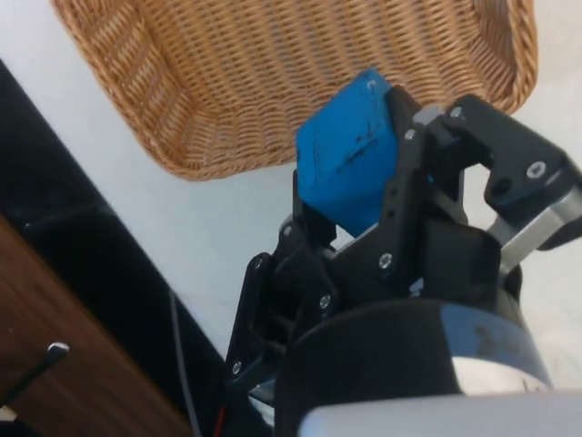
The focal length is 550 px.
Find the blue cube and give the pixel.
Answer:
(350, 150)

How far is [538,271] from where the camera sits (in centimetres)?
58.2

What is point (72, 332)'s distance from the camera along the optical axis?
882mm

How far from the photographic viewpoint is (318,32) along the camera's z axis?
41.3 centimetres

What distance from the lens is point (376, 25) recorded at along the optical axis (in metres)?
0.40

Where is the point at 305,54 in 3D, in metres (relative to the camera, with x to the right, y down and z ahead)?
(0.010, -0.134, 0.428)

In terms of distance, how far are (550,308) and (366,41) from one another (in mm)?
385

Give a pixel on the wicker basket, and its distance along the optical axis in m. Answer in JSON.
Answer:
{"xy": [227, 109], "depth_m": 0.478}

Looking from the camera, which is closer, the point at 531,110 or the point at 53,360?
the point at 531,110

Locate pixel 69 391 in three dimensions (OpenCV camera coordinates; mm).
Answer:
(-414, 303, 1035)

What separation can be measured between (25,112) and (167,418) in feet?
2.30

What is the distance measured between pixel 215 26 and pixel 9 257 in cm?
51.3

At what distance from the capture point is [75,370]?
97.1 centimetres

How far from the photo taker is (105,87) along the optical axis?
41.6 cm

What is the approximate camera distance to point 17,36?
47.3 cm

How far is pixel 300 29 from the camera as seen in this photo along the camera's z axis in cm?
41.3

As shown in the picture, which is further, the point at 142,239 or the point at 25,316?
the point at 25,316

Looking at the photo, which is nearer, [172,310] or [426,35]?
[426,35]

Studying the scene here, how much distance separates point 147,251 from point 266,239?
15.2cm
